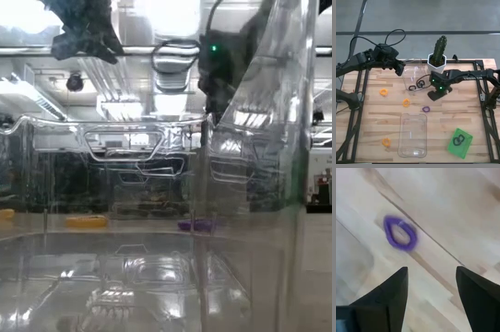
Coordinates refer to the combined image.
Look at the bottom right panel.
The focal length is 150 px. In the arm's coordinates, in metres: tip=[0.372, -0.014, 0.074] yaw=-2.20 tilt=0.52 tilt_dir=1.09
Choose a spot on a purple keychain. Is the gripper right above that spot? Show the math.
Purple keychain: pixel (399, 232)
Where the gripper would land: (463, 242)
Error right in the picture ≈ -0.088 m
Error up in the picture ≈ -0.002 m
Picture right, in the arm's axes = (cos(yaw), sin(yaw)) = (cos(-2.20), sin(-2.20)) = (-0.589, -0.808)
Picture up, in the arm's axes = (-sin(yaw), cos(yaw)) = (0.808, -0.589)
Move = error right · picture right + error up · picture up = -0.088 · (-0.589, -0.808) + (-0.002) · (0.808, -0.589) = (0.050, 0.072) m
Goal = tip + move = (0.372, -0.014) + (0.050, 0.072) = (0.422, 0.058) m
Distance to move = √(0.050² + 0.072²) = 0.088 m
Lined up (within 0.02 m)? 0.088 ≥ 0.02, so no
